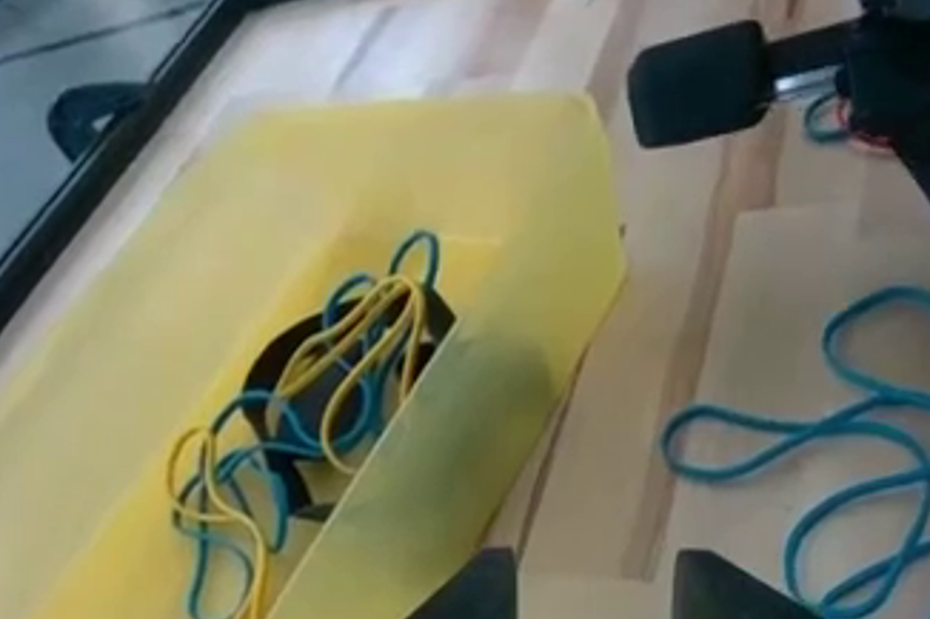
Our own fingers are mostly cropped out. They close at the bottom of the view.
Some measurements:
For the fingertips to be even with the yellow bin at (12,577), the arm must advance 21 cm.
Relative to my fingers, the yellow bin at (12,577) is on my left.
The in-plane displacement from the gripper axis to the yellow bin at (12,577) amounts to 20 cm to the left and 12 cm down.
